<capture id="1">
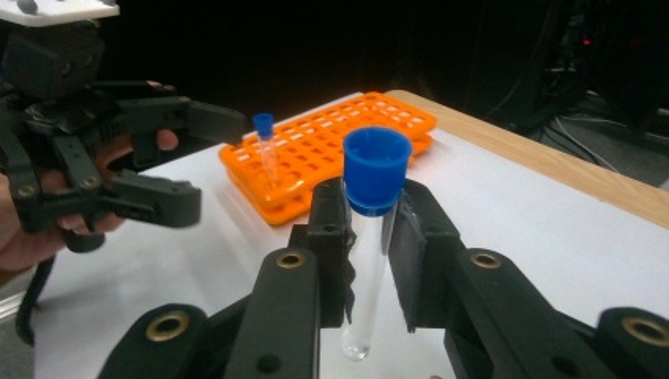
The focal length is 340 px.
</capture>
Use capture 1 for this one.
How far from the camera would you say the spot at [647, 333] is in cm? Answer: 5.3 centimeters
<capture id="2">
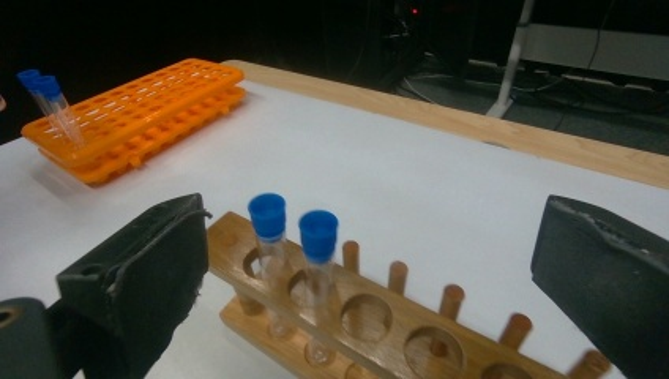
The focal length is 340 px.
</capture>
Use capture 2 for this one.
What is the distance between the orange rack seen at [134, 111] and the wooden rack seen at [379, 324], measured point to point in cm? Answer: 39.0 centimeters
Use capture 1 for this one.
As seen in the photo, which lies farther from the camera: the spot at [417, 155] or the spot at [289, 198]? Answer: the spot at [417, 155]
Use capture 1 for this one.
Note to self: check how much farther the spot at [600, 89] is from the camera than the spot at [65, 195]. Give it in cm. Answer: 151.5 centimeters
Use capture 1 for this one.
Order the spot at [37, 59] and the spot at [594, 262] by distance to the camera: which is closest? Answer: the spot at [37, 59]
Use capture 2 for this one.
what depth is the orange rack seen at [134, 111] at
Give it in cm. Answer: 40.5 centimeters
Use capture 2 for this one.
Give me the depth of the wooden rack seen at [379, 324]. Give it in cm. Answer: 15.3 centimeters
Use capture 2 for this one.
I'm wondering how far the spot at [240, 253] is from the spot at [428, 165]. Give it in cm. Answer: 24.4 centimeters
